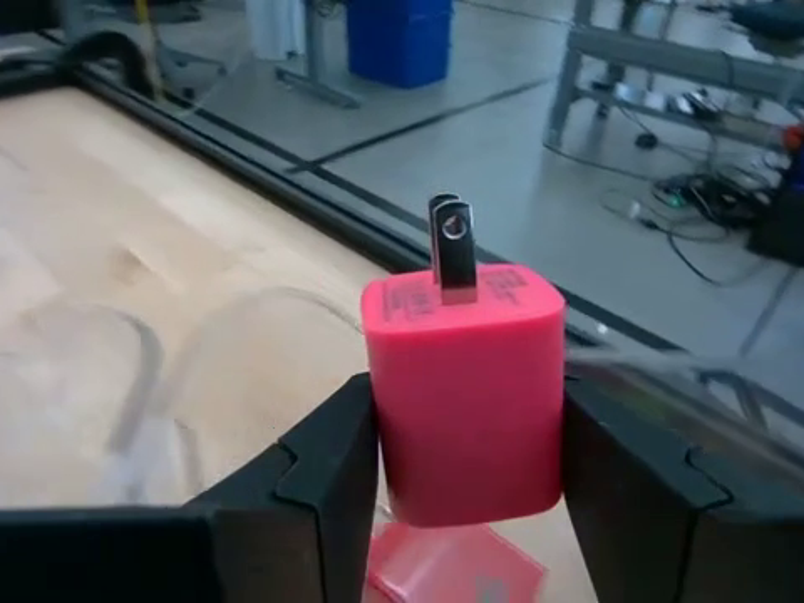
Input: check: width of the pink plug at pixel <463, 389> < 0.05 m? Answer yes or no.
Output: yes
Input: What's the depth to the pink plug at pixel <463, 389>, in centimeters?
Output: about 8.7 cm
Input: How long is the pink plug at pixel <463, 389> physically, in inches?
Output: about 2.2 in
